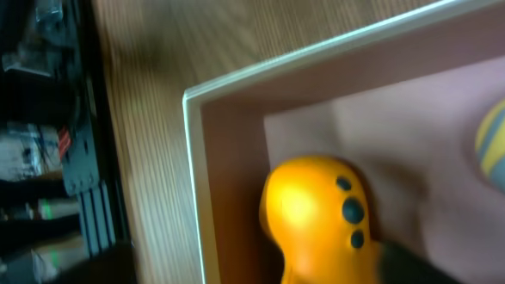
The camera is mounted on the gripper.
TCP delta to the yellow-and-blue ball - right by 10.8 cm, up by 3.1 cm and forward by 4.1 cm
